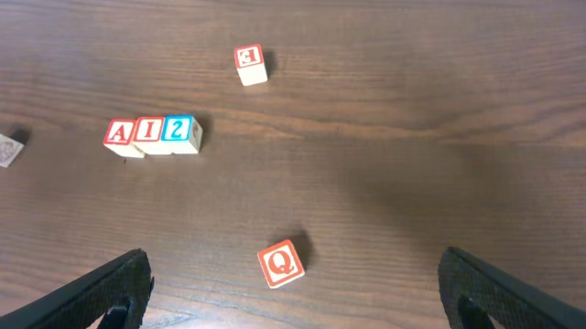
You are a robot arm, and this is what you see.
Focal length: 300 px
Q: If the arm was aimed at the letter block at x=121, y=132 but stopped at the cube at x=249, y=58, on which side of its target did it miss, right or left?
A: right
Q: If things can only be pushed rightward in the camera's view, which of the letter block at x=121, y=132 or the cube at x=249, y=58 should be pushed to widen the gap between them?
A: the cube
